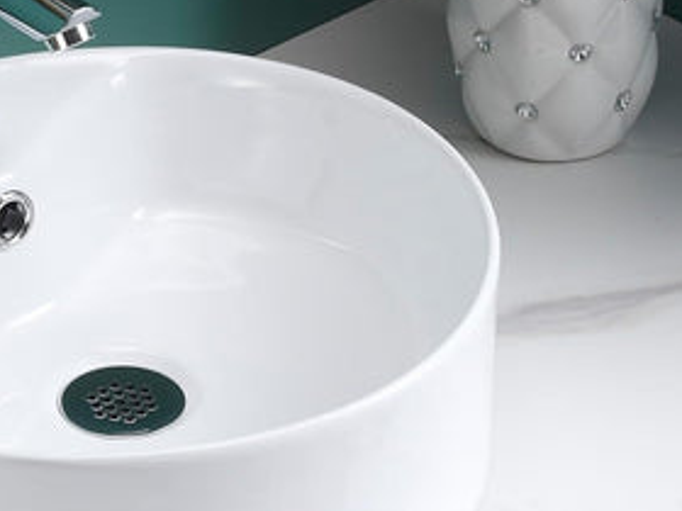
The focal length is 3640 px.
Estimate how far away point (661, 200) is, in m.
2.178
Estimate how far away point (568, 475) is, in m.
1.954
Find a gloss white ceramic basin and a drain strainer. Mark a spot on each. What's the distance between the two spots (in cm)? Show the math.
Gloss white ceramic basin: pixel (142, 276), depth: about 209.4 cm
Drain strainer: pixel (123, 402), depth: about 200.3 cm
Offset in the image plane: about 6.8 cm
Depth offset = 209.4 - 200.3 = 9.1 cm
Distance = sqrt(offset in the image plane^2 + depth offset^2) = sqrt(6.8^2 + 9.1^2) = 11.4 cm
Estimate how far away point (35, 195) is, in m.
2.057
